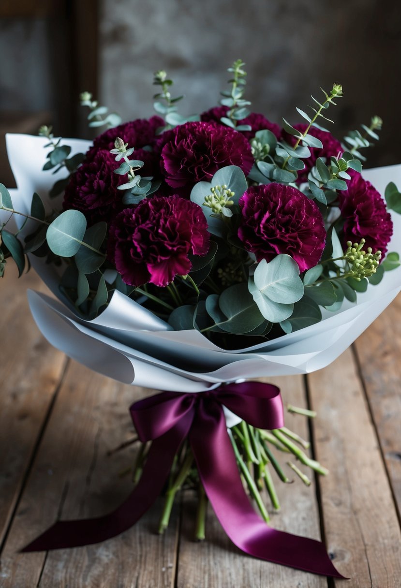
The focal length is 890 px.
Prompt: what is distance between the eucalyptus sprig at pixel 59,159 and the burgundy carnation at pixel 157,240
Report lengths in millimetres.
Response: roughly 170 millimetres

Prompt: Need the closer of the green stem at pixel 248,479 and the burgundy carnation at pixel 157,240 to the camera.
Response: the burgundy carnation

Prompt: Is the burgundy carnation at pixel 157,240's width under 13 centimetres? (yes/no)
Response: yes

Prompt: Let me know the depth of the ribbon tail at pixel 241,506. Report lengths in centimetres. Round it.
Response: roughly 76 centimetres

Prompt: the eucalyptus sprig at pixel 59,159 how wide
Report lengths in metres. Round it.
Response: roughly 0.03 metres

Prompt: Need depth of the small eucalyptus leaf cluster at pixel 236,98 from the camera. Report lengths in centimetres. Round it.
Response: roughly 73 centimetres

